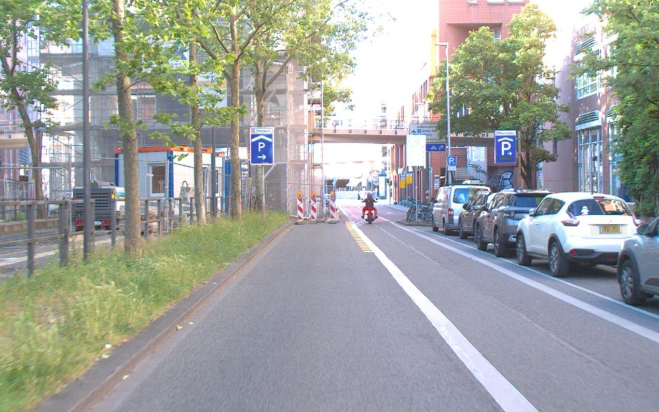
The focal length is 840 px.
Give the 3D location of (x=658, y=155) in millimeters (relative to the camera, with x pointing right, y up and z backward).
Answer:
(11485, 1678, -29166)

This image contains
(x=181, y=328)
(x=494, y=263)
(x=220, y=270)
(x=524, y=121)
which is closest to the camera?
(x=181, y=328)

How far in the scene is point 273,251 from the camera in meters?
22.6

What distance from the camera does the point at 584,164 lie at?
4379 centimetres

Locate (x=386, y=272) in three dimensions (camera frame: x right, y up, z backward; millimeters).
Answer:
(1136, -1261, -16646)

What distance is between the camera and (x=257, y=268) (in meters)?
17.5

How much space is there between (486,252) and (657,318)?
1214 cm

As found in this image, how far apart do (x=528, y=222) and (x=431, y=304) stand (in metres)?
7.20

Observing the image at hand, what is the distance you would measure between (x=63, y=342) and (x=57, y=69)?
146ft

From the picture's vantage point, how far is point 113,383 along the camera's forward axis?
6563mm

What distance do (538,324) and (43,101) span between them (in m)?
37.5

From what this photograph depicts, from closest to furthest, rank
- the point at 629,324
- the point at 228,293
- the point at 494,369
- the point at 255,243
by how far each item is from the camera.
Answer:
the point at 494,369
the point at 629,324
the point at 228,293
the point at 255,243

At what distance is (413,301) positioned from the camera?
12292 millimetres

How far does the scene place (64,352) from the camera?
6.59 metres

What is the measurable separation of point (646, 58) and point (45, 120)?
35.5 metres

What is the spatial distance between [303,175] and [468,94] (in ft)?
38.6

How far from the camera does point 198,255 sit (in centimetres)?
1511

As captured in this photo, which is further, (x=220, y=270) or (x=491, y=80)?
(x=491, y=80)

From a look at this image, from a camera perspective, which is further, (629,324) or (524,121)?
(524,121)

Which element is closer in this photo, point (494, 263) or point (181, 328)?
point (181, 328)

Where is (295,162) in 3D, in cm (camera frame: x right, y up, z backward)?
(-200, 246, -4909)

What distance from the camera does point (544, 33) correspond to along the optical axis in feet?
140

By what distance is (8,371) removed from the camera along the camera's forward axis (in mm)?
5954
